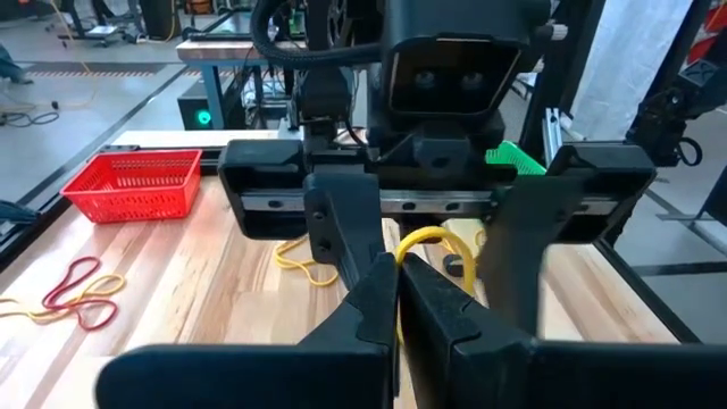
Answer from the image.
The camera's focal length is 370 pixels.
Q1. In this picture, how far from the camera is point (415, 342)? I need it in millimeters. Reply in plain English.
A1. From where the picture was taken, point (415, 342) is about 82 mm away.

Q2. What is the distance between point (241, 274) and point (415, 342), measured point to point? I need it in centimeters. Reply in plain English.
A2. Between point (241, 274) and point (415, 342), the distance is 38.1 cm.

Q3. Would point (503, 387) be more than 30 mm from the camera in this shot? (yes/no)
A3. yes

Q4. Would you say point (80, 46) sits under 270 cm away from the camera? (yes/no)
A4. no

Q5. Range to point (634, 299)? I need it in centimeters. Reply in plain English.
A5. In camera coordinates, point (634, 299) has a depth of 40.5 cm.

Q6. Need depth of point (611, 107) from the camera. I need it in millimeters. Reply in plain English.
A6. Relative to the camera, point (611, 107) sits at a depth of 2404 mm.

